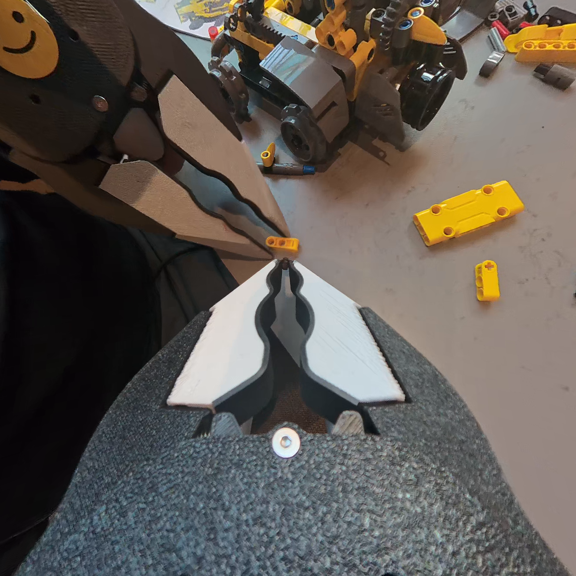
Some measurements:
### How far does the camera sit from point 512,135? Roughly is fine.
Its depth is about 16cm.

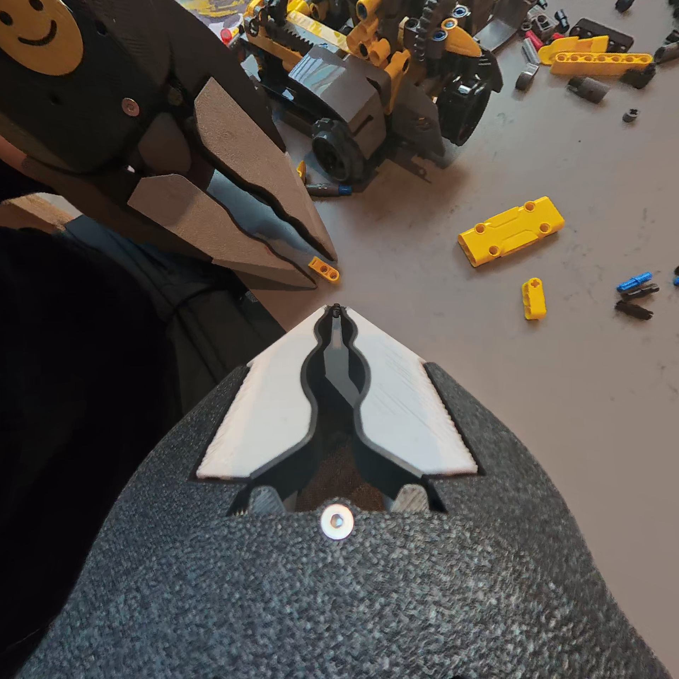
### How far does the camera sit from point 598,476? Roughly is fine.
Its depth is about 15cm.

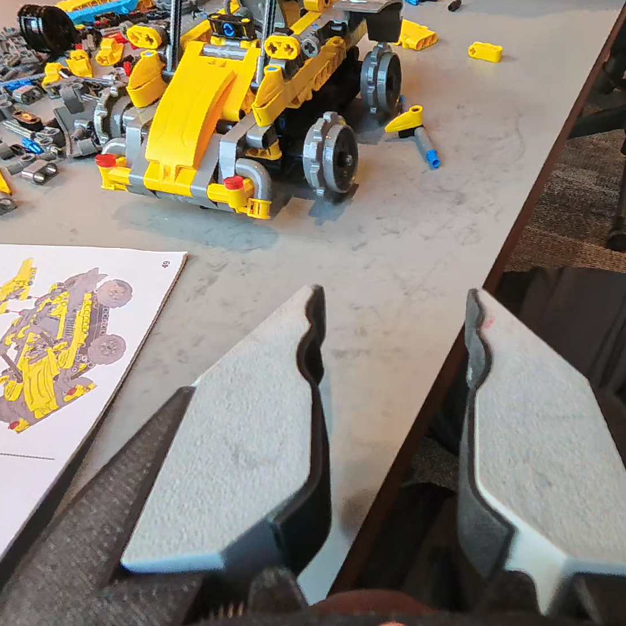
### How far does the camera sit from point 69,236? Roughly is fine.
Its depth is about 25cm.

